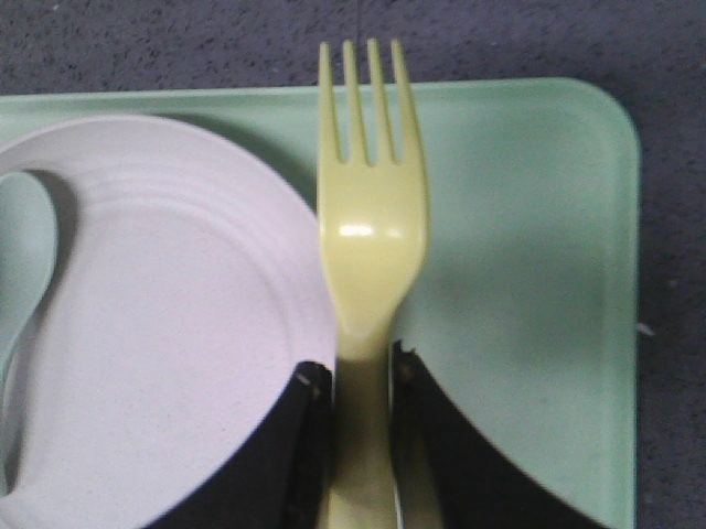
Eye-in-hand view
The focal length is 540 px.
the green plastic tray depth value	0.231 meters
